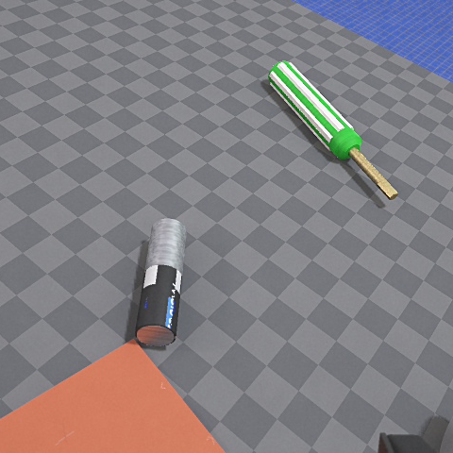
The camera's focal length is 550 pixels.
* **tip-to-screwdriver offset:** 0.068 metres to the right, then 0.033 metres up, then 0.210 metres forward
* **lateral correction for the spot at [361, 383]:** right
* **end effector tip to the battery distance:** 0.098 metres
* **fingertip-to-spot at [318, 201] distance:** 0.184 metres
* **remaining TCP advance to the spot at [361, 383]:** 0.092 metres
